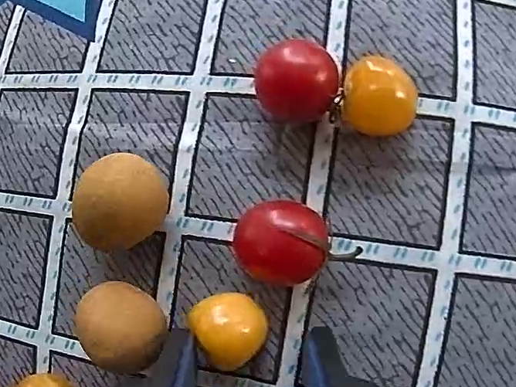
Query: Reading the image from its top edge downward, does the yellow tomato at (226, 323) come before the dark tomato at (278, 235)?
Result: no
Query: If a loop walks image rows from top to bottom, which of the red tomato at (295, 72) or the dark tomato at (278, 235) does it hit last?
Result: the dark tomato
